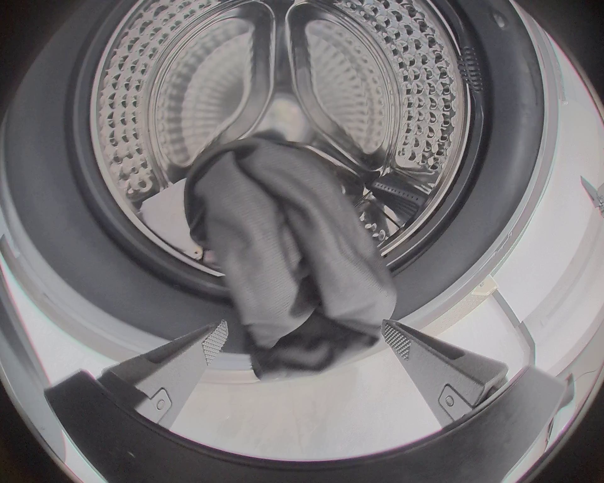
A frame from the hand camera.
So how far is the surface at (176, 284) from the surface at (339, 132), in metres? 0.342 m
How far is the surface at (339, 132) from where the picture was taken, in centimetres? 27.5 cm
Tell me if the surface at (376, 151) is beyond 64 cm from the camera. No
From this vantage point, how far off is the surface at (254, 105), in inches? 8.2 in
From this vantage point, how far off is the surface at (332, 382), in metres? 0.349 m
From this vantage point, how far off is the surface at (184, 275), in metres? 0.119 m
